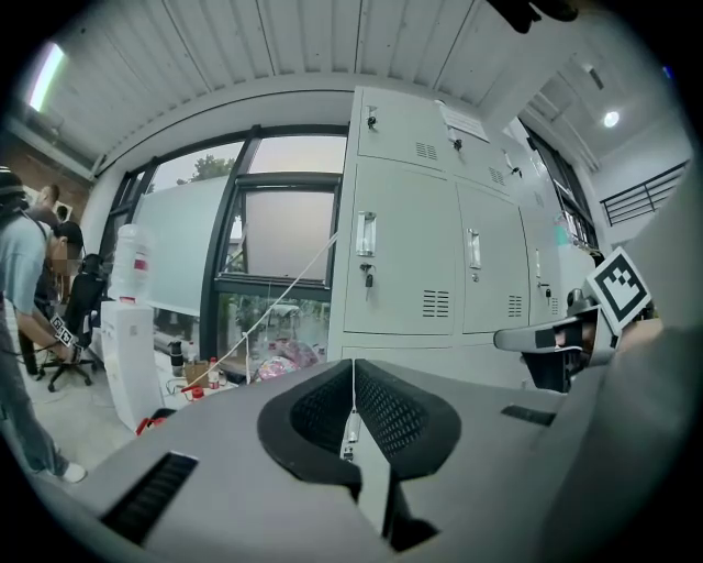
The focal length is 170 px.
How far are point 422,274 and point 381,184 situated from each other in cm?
25.0

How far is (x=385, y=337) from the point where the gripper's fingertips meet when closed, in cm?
26.0

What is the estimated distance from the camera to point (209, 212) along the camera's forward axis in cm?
115.8

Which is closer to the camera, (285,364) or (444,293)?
(444,293)

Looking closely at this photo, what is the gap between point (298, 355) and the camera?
1.13 m

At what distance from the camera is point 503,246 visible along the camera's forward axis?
402 mm

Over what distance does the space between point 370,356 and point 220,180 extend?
1894mm

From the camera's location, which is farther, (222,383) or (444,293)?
(222,383)

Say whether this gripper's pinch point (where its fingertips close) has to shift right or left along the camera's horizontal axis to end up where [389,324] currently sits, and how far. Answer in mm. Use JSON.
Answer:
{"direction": "right", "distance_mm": 73}

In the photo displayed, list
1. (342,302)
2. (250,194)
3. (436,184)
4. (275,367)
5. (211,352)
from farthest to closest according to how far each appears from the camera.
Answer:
(250,194) → (211,352) → (275,367) → (436,184) → (342,302)

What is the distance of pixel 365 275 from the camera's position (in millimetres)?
363

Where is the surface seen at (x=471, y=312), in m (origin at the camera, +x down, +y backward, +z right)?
(0.092, -0.370, 0.306)

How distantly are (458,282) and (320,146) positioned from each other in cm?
166.3

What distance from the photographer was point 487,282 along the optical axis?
383 mm

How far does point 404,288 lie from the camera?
1.198 ft

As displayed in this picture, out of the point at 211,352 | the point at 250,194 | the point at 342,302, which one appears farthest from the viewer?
the point at 250,194

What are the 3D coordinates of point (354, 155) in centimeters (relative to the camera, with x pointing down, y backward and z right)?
(-33.5, -40.0, 0.5)

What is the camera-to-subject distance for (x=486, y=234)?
15.76 inches

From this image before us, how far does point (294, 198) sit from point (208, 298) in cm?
102.6

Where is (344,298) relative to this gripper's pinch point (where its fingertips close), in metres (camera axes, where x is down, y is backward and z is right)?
(-0.007, -0.245, -0.026)

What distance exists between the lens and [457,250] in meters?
0.39

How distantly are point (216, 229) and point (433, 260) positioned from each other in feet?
4.75

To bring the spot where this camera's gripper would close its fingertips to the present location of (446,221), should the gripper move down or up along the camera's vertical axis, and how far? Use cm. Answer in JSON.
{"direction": "up", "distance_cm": 20.0}

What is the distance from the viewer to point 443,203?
40.0cm

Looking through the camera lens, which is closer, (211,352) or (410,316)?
(410,316)

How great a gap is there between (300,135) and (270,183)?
69.7cm

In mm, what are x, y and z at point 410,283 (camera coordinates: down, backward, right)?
(14, -367, 131)
